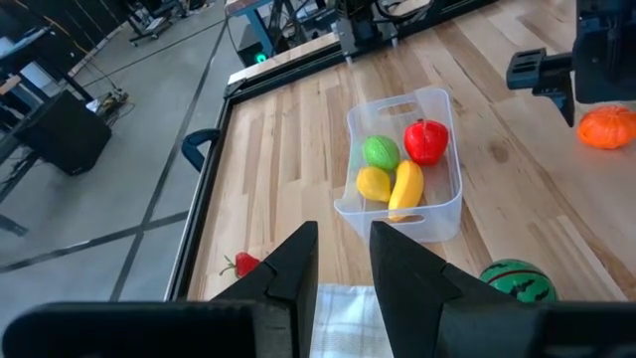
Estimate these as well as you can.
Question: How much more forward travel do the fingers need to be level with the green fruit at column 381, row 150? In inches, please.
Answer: 12.8 in.

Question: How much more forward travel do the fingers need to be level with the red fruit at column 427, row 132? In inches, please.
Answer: 11.7 in.

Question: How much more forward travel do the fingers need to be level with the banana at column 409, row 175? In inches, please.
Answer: 11.1 in.

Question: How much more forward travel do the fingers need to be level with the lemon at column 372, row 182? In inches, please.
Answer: 11.4 in.

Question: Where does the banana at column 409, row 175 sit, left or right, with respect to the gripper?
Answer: Right.

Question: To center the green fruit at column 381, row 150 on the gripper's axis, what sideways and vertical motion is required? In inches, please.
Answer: Right by 2.8 in / down by 2.1 in.

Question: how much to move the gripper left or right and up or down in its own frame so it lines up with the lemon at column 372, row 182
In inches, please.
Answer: Right by 2.1 in / down by 3.4 in.

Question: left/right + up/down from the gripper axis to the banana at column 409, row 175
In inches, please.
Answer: Right by 3.9 in / down by 2.9 in.

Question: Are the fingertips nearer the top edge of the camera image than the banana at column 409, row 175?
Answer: No.

